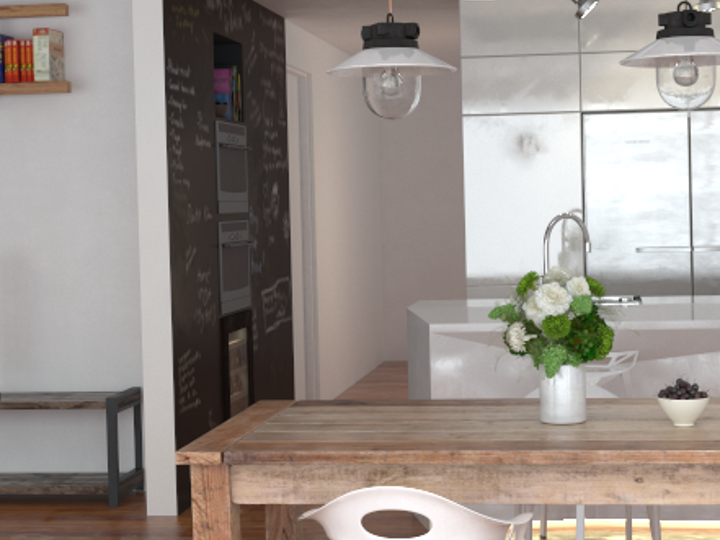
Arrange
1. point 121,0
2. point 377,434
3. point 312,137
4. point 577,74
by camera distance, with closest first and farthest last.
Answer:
point 377,434
point 121,0
point 577,74
point 312,137

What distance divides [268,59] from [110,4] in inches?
59.9

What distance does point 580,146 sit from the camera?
7.62 m

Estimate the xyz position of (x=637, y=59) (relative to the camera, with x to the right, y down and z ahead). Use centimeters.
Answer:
(79, -60, 410)

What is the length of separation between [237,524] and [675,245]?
4268mm

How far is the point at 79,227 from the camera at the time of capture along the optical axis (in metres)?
7.08

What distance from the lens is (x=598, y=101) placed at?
759 cm

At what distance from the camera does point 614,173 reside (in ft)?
25.0

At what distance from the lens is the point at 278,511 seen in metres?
4.61

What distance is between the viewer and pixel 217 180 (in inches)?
284

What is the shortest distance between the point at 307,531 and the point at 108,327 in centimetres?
162

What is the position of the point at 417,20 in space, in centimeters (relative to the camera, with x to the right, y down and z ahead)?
(36, -157, 903)

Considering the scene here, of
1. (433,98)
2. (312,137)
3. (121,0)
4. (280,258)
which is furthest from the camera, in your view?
(433,98)

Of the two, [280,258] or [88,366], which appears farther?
[280,258]

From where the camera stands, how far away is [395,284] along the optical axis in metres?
12.5

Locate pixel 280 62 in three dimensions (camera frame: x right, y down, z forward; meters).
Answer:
(-0.48, -1.24, 8.66)

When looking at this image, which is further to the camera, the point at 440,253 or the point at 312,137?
the point at 440,253

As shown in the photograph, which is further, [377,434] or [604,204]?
[604,204]

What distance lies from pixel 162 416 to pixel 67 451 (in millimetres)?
880

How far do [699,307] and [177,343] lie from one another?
2299 millimetres

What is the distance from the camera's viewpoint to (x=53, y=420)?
715 centimetres

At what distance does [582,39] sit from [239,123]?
187 cm

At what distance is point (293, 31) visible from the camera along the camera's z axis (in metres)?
9.07
